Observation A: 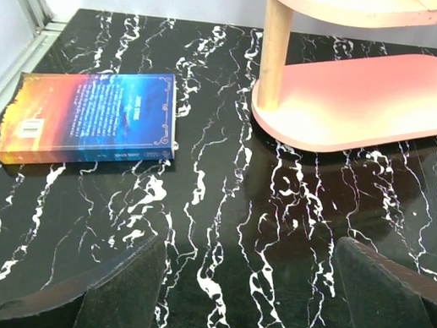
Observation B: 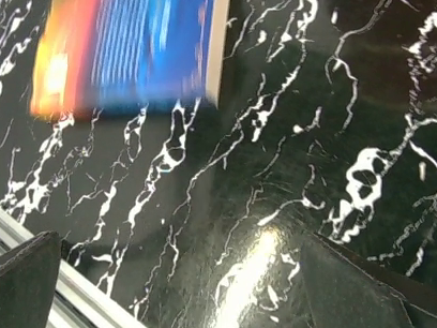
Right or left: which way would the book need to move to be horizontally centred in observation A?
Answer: right
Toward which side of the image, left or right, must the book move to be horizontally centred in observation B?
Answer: right
